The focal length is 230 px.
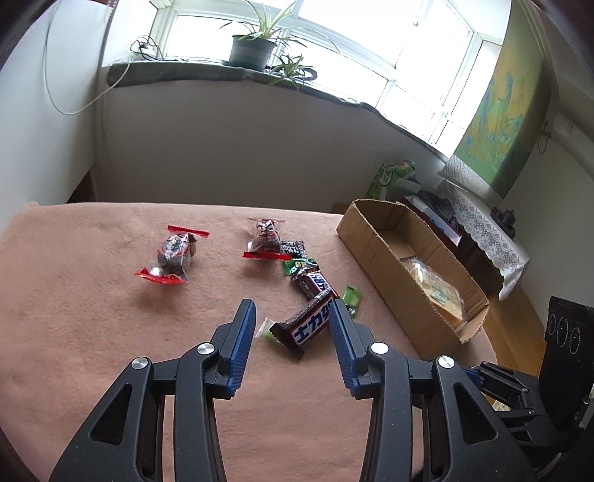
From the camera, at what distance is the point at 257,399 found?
0.158 m

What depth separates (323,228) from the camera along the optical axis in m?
0.367

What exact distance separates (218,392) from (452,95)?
2528mm

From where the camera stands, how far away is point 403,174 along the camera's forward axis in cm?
85.6

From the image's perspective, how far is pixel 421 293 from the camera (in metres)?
0.228

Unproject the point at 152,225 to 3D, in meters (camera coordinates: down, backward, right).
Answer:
(-0.028, -0.252, -0.180)

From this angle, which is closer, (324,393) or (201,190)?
(324,393)

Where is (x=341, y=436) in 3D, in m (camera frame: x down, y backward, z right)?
(0.168, -0.148, 0.043)

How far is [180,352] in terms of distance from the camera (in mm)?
165

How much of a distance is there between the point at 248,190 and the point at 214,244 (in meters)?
0.581

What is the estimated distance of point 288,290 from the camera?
25.8 cm

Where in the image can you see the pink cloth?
(92, 334)

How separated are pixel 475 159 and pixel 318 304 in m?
1.496

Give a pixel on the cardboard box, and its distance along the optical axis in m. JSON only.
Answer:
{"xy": [375, 237], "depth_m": 0.287}

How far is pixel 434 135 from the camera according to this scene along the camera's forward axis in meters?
1.730

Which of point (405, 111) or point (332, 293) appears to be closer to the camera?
point (332, 293)

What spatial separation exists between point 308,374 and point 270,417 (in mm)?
56

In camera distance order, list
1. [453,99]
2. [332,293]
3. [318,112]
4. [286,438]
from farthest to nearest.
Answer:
[453,99] → [318,112] → [332,293] → [286,438]

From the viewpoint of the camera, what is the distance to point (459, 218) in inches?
40.67
